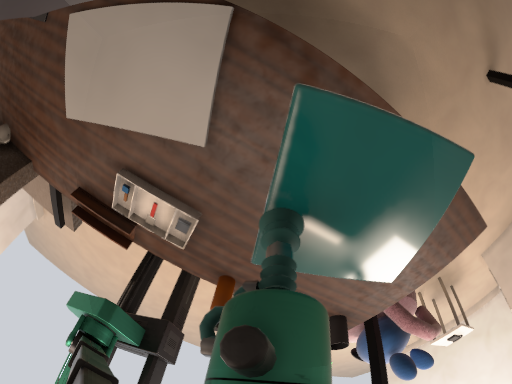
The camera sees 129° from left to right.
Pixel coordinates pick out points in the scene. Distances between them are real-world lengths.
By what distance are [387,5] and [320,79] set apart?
100.0cm

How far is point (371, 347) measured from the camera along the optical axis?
2.812ft

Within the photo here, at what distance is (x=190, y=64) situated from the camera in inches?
14.17

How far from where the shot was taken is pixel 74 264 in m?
2.474

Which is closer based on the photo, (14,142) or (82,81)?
(82,81)

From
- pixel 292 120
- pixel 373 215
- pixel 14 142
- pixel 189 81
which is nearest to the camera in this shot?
pixel 292 120

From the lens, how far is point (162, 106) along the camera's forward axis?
408 mm

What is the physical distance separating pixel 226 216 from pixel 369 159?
1.572 feet

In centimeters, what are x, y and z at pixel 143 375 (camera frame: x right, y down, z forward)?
(-45.6, 74.4, 62.9)

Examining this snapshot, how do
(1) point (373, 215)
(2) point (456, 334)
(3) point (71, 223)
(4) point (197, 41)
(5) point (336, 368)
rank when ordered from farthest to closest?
(5) point (336, 368)
(2) point (456, 334)
(3) point (71, 223)
(4) point (197, 41)
(1) point (373, 215)

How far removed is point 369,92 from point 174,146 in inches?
16.26

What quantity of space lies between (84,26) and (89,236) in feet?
7.775

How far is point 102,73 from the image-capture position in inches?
14.73

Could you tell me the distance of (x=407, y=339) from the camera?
38.84 inches

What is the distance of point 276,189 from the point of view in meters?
0.110

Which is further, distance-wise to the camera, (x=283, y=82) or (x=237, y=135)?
(x=237, y=135)

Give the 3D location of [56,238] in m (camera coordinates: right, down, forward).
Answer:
(-2.720, 0.634, 2.214)

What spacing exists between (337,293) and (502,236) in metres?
2.338

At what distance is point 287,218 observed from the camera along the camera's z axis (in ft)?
0.375

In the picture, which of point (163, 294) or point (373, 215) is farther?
point (163, 294)

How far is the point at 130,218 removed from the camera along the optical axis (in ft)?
1.853

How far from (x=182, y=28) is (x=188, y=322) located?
3.241 meters

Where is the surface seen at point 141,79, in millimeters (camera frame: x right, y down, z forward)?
(-231, -227, 380)
